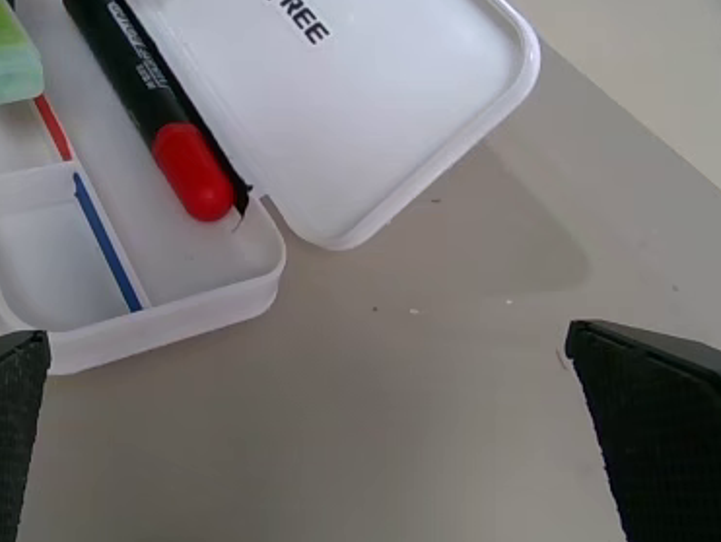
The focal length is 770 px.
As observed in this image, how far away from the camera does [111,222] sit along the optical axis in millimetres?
242

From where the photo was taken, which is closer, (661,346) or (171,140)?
(661,346)

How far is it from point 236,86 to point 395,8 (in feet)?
0.198

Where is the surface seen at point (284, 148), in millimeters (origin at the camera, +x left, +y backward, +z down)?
(24, -241, -38)

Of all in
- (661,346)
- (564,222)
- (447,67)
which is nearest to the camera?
(661,346)

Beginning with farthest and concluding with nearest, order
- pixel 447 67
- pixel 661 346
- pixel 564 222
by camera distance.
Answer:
pixel 564 222
pixel 447 67
pixel 661 346

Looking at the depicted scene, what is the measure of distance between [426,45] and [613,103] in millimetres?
181

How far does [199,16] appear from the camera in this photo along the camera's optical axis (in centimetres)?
26.8

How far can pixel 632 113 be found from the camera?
37.0 centimetres

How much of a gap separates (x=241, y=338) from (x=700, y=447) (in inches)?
6.43

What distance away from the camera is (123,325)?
195 millimetres

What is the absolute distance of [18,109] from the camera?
0.260 meters

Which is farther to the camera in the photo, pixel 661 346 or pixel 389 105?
pixel 389 105

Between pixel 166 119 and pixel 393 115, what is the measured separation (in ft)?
0.255

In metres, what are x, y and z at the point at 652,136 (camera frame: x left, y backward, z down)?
(-0.128, -0.362, -0.059)

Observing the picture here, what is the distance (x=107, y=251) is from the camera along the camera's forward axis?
22.9 centimetres

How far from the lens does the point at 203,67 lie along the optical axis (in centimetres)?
26.6

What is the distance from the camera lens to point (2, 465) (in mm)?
78

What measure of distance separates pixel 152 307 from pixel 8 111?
0.100 m

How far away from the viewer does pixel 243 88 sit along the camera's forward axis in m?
0.254

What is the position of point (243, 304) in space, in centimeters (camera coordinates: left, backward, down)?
(3.4, -22.1, 1.0)

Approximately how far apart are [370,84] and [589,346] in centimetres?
14.2
